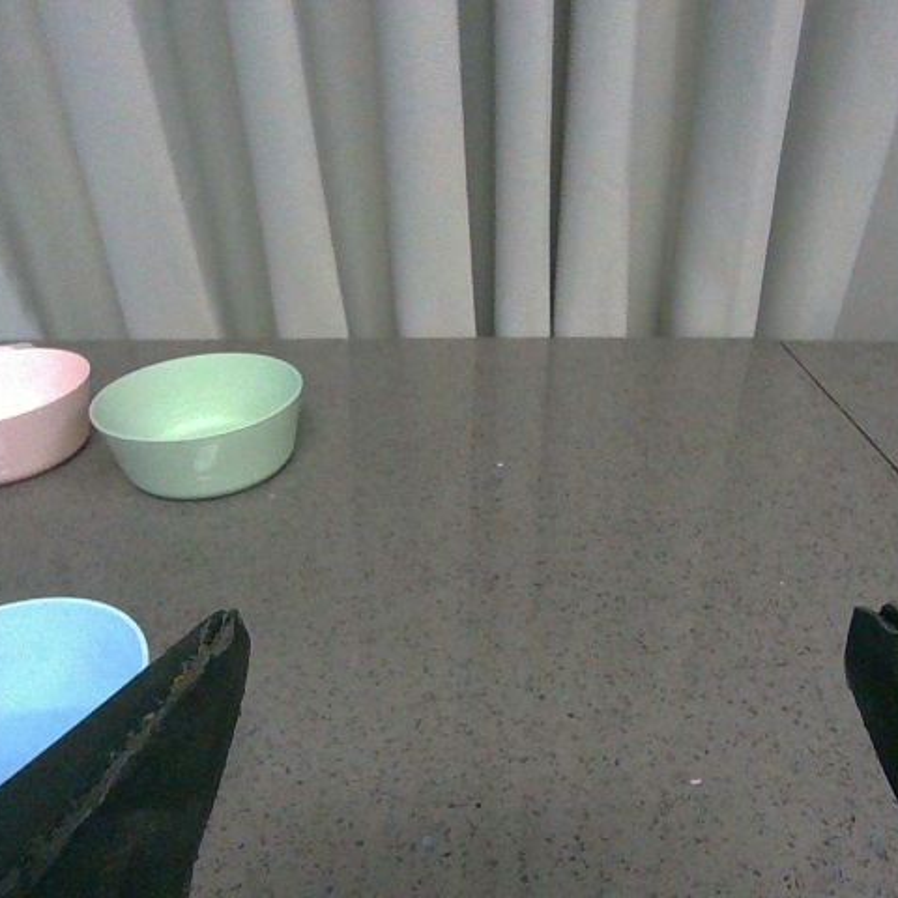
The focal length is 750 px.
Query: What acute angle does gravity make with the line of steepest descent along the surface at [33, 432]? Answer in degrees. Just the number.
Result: 10
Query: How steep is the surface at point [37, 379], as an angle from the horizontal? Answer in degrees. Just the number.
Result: 60
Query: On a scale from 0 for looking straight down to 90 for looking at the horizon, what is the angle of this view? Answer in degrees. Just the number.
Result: 61
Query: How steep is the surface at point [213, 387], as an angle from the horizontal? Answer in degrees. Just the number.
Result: 72
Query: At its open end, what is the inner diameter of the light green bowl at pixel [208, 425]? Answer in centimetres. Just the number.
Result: 11.4
